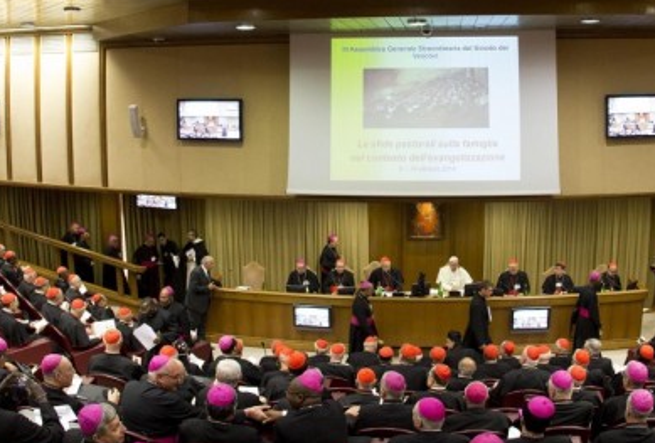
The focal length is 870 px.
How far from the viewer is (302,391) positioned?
5977 millimetres

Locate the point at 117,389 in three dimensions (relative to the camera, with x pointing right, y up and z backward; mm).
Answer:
(-1789, -1433, -7541)

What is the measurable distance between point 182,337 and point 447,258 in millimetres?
5560

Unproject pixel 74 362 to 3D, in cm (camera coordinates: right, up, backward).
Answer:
(-286, -160, -1005)

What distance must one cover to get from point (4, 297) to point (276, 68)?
5.52 meters

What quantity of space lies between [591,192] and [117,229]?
8.42 meters

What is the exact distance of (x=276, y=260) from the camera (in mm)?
15529

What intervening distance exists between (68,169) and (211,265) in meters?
4.83

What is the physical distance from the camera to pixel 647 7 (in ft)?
37.2

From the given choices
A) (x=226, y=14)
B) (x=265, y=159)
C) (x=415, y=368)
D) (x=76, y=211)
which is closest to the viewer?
(x=415, y=368)

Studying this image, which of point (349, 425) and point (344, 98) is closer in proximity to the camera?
point (349, 425)

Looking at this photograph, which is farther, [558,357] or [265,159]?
[265,159]

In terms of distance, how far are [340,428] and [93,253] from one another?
33.8ft

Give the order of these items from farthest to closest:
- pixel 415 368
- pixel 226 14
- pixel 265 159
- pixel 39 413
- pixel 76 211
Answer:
1. pixel 76 211
2. pixel 265 159
3. pixel 226 14
4. pixel 415 368
5. pixel 39 413

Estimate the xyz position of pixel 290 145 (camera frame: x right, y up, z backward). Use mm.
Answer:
(-559, 1149, -13291)

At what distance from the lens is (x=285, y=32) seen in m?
13.5

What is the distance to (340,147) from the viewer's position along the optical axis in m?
13.1

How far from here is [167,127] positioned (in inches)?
579

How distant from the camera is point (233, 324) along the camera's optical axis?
529 inches

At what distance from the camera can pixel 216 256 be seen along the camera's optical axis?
15.8 m

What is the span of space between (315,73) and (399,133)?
160cm

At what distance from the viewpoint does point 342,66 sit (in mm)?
13070

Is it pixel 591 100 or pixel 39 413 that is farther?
pixel 591 100
